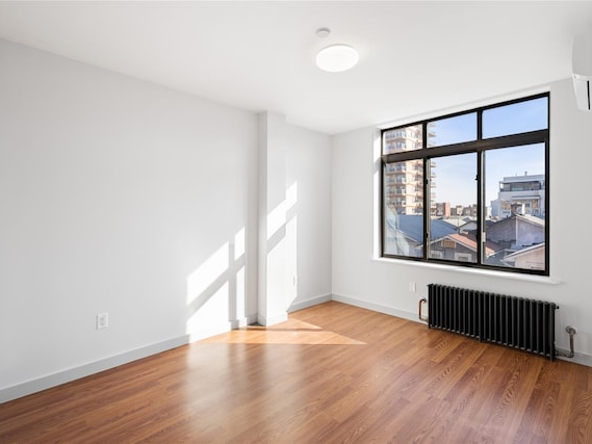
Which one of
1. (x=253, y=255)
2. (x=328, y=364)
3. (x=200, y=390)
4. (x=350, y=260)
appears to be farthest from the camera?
(x=350, y=260)

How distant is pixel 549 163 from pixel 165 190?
149 inches

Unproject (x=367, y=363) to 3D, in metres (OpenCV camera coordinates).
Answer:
(0.67, 1.32, 3.00)

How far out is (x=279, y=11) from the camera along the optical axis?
2042mm

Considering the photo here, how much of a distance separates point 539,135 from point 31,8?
14.3 ft

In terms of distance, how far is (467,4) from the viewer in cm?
197

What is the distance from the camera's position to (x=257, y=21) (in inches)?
84.3

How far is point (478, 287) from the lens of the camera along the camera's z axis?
3.62 meters

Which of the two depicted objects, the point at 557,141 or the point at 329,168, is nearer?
the point at 557,141

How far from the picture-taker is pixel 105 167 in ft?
9.25

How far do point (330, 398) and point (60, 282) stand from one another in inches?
91.7

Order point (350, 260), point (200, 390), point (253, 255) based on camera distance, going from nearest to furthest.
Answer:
point (200, 390) → point (253, 255) → point (350, 260)

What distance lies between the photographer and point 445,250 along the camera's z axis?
4.11 m

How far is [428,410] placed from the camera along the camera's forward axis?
90.1 inches

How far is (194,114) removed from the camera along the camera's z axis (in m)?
3.43

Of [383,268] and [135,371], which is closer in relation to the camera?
[135,371]

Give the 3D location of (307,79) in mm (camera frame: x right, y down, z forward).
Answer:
(108, -1355, 3046)

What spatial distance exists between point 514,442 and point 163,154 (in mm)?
3562

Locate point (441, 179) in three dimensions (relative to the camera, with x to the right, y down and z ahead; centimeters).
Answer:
(188, -55, 414)

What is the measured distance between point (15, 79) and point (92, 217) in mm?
1145

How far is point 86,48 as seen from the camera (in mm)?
2477

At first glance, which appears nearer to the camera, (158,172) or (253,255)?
(158,172)

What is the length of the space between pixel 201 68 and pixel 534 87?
3188 mm
